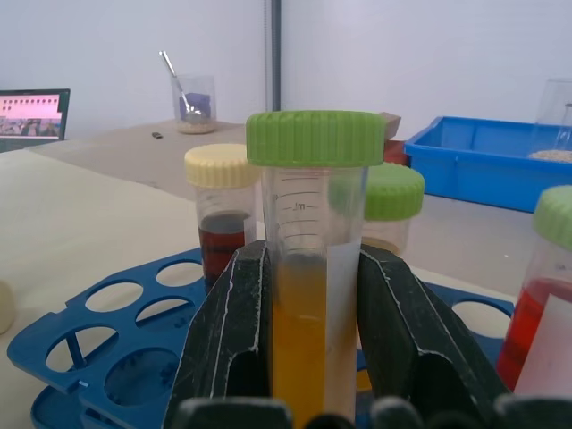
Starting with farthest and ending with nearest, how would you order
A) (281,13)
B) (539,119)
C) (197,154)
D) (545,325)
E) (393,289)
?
(281,13) > (539,119) > (197,154) > (545,325) > (393,289)

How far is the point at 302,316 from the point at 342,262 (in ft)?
0.054

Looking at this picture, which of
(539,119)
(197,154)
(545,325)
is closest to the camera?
(545,325)

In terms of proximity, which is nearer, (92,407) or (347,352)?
(347,352)

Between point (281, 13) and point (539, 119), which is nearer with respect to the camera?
point (539, 119)

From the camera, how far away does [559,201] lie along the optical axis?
10.6 centimetres

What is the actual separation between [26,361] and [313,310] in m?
0.128

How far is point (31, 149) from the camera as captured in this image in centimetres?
62.1

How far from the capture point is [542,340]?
4.49 inches

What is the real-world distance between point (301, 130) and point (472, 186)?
1.182 feet

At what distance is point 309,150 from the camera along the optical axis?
7.4 cm

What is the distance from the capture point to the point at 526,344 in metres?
0.119

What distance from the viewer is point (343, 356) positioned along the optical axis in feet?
0.289

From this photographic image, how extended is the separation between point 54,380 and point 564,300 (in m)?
0.178

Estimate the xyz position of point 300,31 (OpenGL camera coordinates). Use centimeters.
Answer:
(4.7, 43.9, -84.2)

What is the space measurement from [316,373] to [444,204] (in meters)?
0.343

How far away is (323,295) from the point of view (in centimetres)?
8.1

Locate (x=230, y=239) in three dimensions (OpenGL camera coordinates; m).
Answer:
(-0.024, -0.012, -0.166)

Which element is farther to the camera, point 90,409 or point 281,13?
point 281,13

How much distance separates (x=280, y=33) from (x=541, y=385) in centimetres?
90.9

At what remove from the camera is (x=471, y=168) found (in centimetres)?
36.6

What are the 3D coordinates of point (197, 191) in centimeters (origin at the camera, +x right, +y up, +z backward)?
(-3.6, 1.0, -15.3)

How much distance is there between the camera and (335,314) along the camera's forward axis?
83 mm
